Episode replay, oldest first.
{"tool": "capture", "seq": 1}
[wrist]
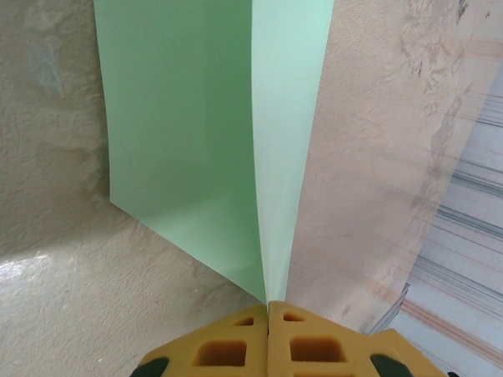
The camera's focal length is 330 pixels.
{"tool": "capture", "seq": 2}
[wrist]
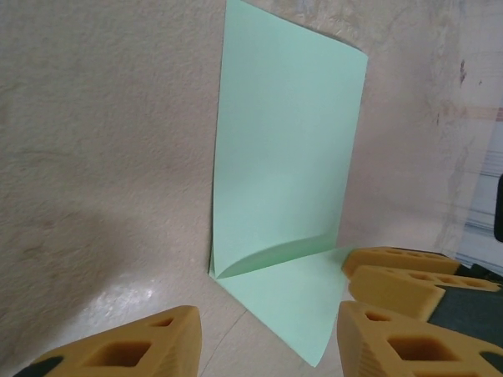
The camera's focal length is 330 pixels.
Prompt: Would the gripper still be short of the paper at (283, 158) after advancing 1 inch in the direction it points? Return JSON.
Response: {"result": true}

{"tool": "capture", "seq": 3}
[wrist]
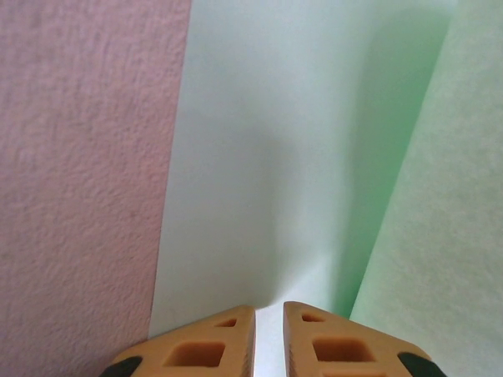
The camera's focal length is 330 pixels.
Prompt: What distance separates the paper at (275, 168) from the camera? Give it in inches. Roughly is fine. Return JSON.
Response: {"result_in": 3}

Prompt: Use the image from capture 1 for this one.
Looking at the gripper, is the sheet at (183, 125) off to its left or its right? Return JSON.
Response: {"result": "left"}

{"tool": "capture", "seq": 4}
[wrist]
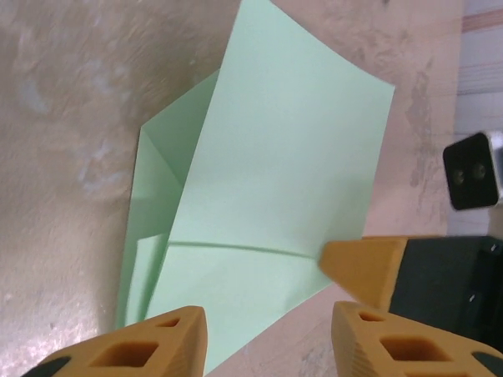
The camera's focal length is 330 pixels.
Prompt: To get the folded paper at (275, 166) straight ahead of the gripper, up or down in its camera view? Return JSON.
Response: {"result": "up"}

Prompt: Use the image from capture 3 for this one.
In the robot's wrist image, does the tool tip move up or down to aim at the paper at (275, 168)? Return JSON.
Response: {"result": "up"}

